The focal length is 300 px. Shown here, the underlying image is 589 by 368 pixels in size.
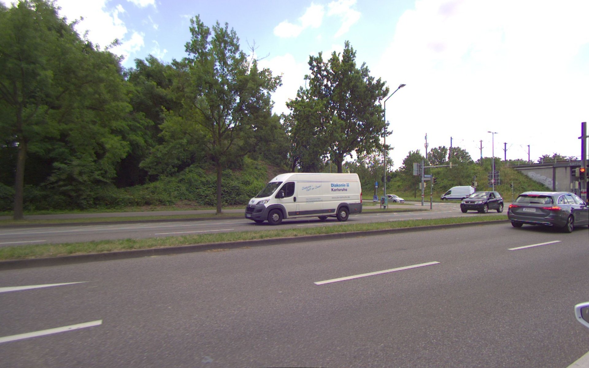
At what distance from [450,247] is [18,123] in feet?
62.6

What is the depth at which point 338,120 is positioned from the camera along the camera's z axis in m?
19.8

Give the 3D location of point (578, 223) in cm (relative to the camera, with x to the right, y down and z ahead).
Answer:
(1216, 153, 1303)

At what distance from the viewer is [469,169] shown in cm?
5857

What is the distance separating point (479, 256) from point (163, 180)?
24926 mm

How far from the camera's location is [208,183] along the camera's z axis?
2736 cm

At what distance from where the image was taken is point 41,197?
63.9 ft

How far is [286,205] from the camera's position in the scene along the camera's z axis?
14.8 m

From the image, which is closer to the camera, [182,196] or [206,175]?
[182,196]

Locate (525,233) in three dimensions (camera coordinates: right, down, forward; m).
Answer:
(7.54, 1.49, 9.95)

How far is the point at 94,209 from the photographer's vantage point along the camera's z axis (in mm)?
19767

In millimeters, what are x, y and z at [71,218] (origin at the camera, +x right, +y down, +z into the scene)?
(-10957, 1493, 14708)

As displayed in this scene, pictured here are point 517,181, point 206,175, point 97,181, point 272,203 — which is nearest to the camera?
point 272,203

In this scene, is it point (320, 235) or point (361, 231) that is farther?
point (361, 231)

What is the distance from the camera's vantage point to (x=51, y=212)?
1766cm

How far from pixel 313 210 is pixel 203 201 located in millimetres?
12969

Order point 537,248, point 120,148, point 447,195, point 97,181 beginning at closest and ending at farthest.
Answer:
point 537,248 < point 120,148 < point 97,181 < point 447,195

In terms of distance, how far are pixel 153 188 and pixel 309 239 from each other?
2019cm

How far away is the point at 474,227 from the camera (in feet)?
36.2

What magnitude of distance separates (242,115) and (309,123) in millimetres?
8197

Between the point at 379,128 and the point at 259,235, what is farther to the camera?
the point at 379,128

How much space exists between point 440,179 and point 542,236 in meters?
70.9

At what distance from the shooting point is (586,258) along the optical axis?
6577 mm
